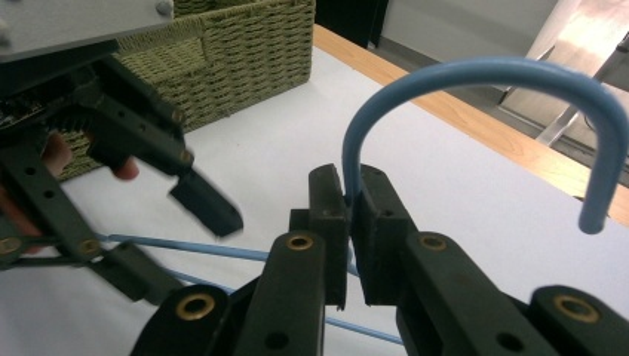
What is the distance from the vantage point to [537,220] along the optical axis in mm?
326

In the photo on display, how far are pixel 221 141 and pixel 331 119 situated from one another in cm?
13.7

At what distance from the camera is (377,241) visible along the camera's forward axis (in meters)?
0.079

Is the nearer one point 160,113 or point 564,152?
point 160,113

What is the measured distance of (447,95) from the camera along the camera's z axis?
19.68 inches

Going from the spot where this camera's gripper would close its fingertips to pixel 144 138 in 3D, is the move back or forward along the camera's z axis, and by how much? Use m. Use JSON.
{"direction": "forward", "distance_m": 0.037}

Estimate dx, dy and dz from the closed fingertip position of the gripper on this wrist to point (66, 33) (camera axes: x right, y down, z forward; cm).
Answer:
(-10.0, -5.9, 0.5)

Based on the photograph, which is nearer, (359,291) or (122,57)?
(359,291)

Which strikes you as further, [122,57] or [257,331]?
[122,57]

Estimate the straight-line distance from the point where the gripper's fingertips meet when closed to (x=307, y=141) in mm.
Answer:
268

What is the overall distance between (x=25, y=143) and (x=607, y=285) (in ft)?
1.375

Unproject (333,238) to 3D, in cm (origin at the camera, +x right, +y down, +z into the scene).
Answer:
(0.5, 1.5, 8.0)

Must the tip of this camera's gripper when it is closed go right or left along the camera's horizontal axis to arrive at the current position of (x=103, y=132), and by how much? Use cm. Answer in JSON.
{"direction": "left", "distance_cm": 10.6}

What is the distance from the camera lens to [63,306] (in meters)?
0.235

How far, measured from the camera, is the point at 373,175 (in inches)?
3.90

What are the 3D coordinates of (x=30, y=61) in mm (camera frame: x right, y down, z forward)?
(-107, -44, 121)

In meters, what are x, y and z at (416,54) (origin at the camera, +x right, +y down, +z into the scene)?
(0.552, -0.668, 1.738)

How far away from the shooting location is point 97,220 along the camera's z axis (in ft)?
0.929

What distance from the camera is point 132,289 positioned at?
0.444 ft

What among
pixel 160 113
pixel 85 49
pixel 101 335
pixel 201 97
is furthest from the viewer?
pixel 201 97

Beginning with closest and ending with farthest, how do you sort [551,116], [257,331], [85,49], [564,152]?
1. [257,331]
2. [85,49]
3. [564,152]
4. [551,116]

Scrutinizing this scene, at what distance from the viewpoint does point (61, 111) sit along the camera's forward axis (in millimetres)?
138

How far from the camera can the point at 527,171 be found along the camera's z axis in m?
0.375

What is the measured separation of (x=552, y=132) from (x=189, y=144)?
5.277ft

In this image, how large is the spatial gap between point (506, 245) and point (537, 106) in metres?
1.657

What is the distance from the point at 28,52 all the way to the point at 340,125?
1.042 feet

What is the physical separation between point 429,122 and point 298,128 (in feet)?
0.567
